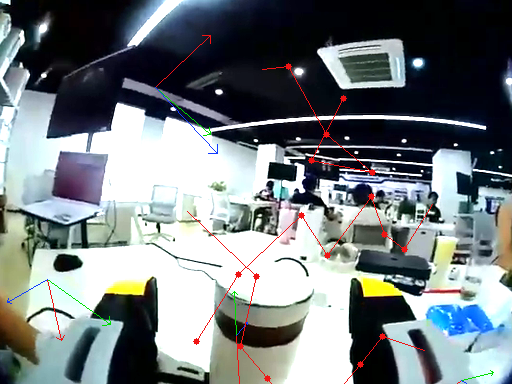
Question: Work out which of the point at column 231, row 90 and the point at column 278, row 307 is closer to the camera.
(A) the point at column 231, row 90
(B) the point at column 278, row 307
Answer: (B)

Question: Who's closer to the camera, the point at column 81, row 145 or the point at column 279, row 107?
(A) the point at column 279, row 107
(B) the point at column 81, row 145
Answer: (B)

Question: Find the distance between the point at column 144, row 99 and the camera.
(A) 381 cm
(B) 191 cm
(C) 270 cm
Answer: (A)

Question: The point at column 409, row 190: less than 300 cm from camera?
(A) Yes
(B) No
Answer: (B)

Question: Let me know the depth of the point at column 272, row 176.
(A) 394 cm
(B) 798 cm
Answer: (A)

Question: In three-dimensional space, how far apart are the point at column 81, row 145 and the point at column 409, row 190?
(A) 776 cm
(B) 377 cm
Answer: (A)

